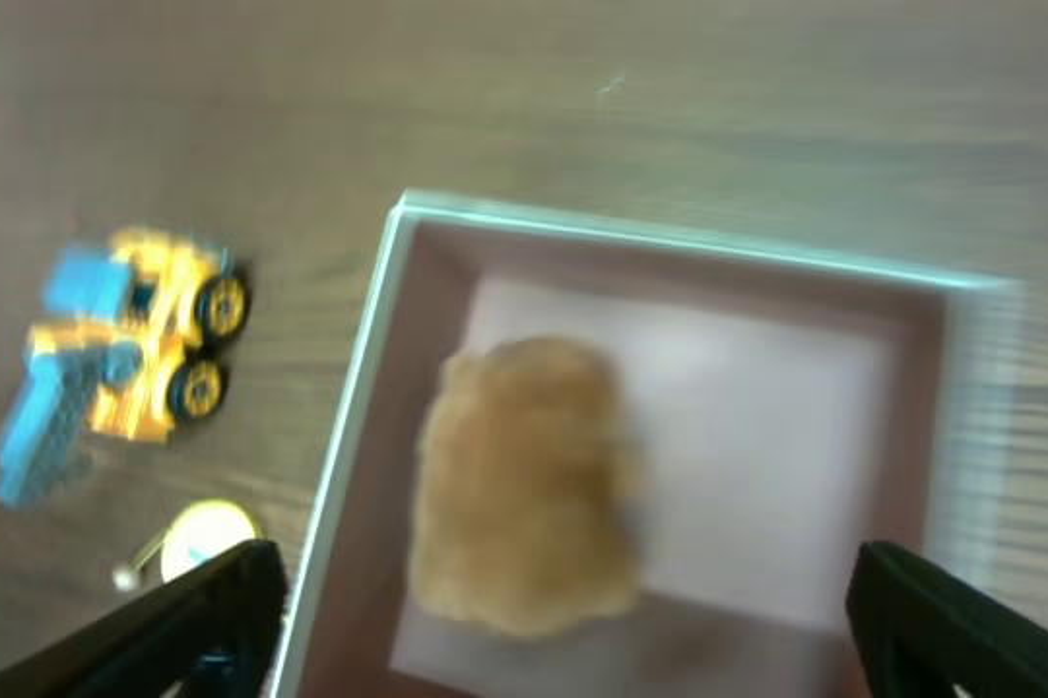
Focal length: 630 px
Q1. open gripper how much for the brown plush? Use centimeters. A rough figure will do. Just the number.
A1. 8

Q2. Let me know the depth of the brown plush. Use centimeters. A rough figure will do. Just the number.
A2. 21

